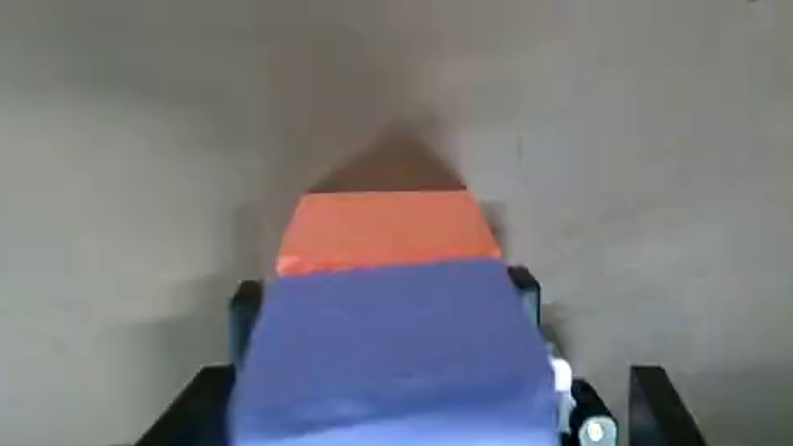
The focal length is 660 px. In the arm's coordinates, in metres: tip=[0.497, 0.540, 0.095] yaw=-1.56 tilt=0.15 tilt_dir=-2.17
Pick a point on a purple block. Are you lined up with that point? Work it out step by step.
Purple block: pixel (390, 392)
Spot straight below the gripper: (439, 371)
Error right in the picture ≈ -0.011 m
Error up in the picture ≈ 0.020 m (measured parallel to the ground, though from here the point appears below the landing spot)
Picture right, in the arm's axes = (cos(yaw), sin(yaw)) = (cos(-1.56), sin(-1.56)) = (0.011, -1.000)
Picture up, in the arm's axes = (-sin(yaw), cos(yaw)) = (1.000, 0.011)
Move = error right · picture right + error up · picture up = -0.011 · (0.011, -1.000) + 0.020 · (1.000, 0.011) = (0.020, 0.011) m
New position = tip + move = (0.497, 0.540) + (0.020, 0.011) = (0.517, 0.551) m
Distance to move = √(0.020² + 0.011²) = 0.023 m
Lined up (within 0.02 m)? 0.023 ≥ 0.02, so no
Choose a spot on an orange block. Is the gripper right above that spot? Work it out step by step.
Orange block: pixel (387, 233)
Spot straight below the gripper: (439, 371)
Error right in the picture ≈ -0.012 m
Error up in the picture ≈ 0.022 m
Picture right, in the arm's axes = (cos(yaw), sin(yaw)) = (cos(-1.56), sin(-1.56)) = (0.011, -1.000)
Picture up, in the arm's axes = (-sin(yaw), cos(yaw)) = (1.000, 0.011)
Move = error right · picture right + error up · picture up = -0.012 · (0.011, -1.000) + 0.022 · (1.000, 0.011) = (0.022, 0.012) m
New position = tip + move = (0.497, 0.540) + (0.022, 0.012) = (0.519, 0.552) m
Distance to move = √(0.022² + 0.012²) = 0.025 m
Lined up (within 0.02 m)? 0.025 ≥ 0.02, so no
